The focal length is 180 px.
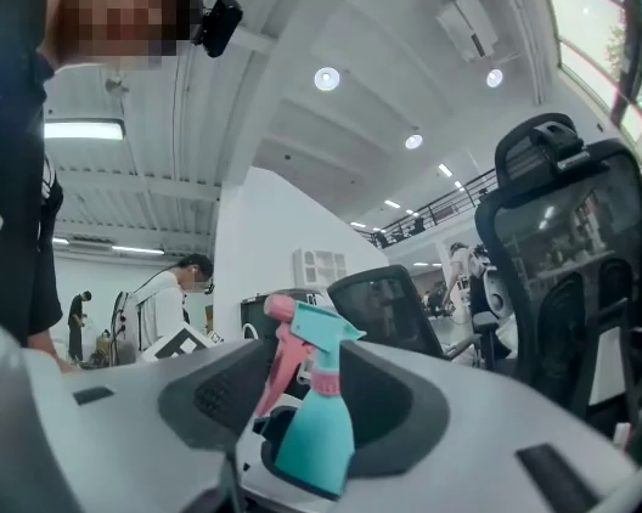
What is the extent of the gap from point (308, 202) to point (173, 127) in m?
2.748

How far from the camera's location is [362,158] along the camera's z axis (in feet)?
16.447

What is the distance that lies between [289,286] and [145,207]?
282.9 cm

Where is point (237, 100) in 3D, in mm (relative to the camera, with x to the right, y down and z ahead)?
(-708, -1392, 1214)

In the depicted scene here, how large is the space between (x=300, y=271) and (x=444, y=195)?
5025mm

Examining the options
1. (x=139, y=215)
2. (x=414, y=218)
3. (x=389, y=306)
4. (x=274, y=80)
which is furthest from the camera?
(x=414, y=218)

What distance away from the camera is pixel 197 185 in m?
2.033

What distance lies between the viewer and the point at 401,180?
16.987 ft

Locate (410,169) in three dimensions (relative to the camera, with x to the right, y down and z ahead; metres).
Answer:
(2.719, -2.568, 4.965)

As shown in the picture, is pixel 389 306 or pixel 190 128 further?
pixel 190 128

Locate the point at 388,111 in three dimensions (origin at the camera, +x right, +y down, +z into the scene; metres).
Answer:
(1.703, -3.460, 3.618)

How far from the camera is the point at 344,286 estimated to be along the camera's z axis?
76.7 centimetres

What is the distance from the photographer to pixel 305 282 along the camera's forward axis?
9.393ft

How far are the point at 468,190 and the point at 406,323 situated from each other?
5.702 m

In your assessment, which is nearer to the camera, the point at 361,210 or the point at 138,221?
the point at 138,221

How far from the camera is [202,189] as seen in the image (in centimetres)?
206.6

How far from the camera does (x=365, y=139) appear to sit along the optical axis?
14.278 feet

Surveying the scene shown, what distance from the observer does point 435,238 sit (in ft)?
15.896

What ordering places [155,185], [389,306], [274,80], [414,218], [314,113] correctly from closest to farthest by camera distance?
[389,306], [274,80], [155,185], [314,113], [414,218]

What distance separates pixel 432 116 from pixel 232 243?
18.378 ft

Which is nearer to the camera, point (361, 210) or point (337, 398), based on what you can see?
point (337, 398)

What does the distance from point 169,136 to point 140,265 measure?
3.469 meters

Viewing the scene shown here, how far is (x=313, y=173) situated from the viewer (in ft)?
16.980
